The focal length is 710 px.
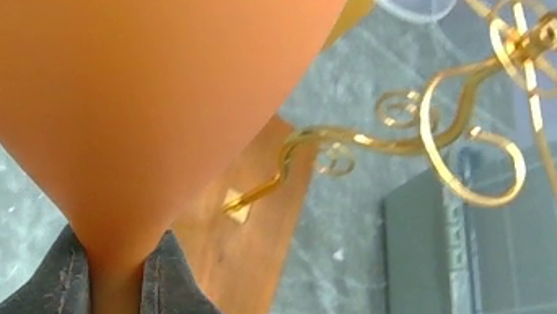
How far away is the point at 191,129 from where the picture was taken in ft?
0.320

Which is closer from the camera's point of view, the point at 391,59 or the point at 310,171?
the point at 310,171

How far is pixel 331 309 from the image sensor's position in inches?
26.25

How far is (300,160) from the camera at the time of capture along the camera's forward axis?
2.232 feet

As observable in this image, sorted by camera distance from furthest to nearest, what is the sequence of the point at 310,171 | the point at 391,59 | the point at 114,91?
the point at 391,59, the point at 310,171, the point at 114,91

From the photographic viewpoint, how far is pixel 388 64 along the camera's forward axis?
32.63 inches

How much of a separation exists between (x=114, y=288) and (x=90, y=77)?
0.138 feet

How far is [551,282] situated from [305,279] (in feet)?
0.660

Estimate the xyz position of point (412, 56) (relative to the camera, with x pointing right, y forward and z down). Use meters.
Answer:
(0.150, 0.858, -0.117)

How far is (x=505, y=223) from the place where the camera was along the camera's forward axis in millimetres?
611

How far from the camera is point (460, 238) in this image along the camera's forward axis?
623 millimetres

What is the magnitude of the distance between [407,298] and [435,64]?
0.321m

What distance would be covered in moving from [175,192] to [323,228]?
593 millimetres

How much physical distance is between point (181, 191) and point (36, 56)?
3.1 centimetres

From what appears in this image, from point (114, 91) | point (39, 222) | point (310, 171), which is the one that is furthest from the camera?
point (310, 171)

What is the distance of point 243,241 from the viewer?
24.10 inches

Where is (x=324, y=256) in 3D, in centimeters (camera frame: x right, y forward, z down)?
(4.0, 68.4, 9.3)

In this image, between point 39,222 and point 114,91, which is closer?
point 114,91

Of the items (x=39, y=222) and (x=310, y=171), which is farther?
(x=310, y=171)

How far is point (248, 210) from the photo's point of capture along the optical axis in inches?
24.63

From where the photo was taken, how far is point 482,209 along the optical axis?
2.076ft

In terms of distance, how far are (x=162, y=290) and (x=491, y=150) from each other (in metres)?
0.577

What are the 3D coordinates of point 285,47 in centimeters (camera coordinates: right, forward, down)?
(0.1, 9.9, -1.5)
